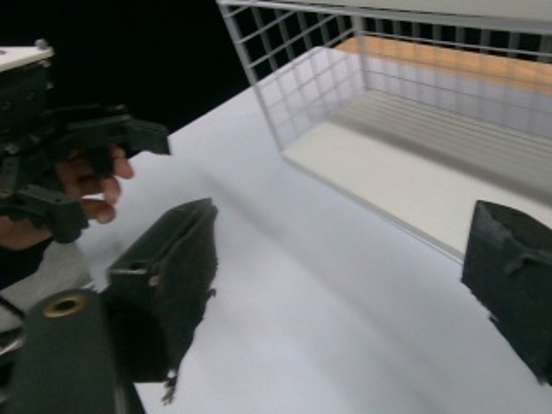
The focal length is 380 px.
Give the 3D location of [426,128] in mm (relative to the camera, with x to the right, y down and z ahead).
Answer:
(164, -85, 394)

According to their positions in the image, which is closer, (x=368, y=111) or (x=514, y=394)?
(x=514, y=394)

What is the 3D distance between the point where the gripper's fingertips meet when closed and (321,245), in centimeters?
24.0

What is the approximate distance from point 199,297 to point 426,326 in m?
0.228

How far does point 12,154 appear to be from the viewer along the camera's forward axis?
0.890 feet

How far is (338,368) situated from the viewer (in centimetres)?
26.3

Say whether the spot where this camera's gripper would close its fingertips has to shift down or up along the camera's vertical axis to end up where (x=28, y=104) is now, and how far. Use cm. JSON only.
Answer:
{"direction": "up", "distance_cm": 8.2}

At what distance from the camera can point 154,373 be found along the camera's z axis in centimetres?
7.1

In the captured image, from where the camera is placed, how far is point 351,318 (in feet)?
0.940

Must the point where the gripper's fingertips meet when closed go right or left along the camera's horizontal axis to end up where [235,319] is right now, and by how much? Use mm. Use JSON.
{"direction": "left", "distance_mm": 51}

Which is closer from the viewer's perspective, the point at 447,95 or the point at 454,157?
the point at 454,157

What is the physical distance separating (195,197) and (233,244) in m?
0.108

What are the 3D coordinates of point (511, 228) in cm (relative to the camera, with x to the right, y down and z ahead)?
(5.2, 0.5, 7.8)

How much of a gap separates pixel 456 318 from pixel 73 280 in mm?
1511

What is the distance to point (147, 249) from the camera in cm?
7.3

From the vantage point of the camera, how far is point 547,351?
0.221 feet

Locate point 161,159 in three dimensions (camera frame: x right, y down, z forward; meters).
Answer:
(-0.166, -0.070, 0.562)

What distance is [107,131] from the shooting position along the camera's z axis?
0.312m

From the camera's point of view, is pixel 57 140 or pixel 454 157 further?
pixel 454 157

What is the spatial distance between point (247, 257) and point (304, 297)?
8.0cm

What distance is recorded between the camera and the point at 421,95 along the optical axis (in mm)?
454

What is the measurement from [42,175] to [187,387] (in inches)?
7.64

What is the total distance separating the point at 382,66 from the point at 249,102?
0.696 ft

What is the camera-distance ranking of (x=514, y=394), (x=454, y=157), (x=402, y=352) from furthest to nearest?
1. (x=454, y=157)
2. (x=402, y=352)
3. (x=514, y=394)

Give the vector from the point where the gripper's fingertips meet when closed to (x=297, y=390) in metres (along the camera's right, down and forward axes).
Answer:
(-0.002, 0.123, 0.151)

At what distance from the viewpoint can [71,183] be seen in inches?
13.31

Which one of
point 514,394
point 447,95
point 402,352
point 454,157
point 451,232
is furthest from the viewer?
point 447,95
